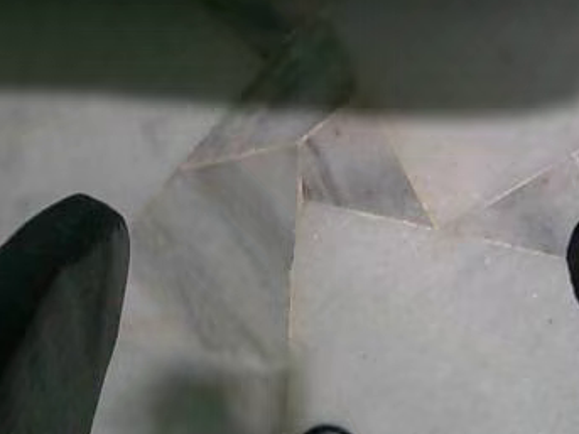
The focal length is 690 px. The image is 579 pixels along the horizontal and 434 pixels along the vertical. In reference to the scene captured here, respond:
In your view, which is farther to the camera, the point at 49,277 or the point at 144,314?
the point at 144,314

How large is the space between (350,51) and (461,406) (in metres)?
0.359

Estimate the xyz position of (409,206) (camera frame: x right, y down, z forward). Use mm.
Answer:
(117, -10, 672)

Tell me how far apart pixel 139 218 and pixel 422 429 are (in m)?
0.339

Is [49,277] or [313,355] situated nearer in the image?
[49,277]

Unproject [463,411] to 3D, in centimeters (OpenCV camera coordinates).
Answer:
(16.3, 18.2, 65.5)

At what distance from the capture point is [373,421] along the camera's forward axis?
659 mm

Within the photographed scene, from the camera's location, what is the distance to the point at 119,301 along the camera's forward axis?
10.6 centimetres

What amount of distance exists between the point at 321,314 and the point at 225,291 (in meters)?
0.096

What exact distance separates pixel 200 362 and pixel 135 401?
0.236 feet

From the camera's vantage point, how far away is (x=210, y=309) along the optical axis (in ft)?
2.222

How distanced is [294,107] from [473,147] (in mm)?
180

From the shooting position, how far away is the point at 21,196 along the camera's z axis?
705 mm

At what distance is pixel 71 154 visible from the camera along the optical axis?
2.313 feet

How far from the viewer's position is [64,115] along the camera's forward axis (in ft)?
2.334

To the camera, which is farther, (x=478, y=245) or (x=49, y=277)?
(x=478, y=245)

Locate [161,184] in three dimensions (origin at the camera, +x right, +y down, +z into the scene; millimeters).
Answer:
(-128, -32, 692)

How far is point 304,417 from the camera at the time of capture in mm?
663

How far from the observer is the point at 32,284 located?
2.93 inches

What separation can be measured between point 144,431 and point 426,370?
0.901 ft

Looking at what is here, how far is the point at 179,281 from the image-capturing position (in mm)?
682
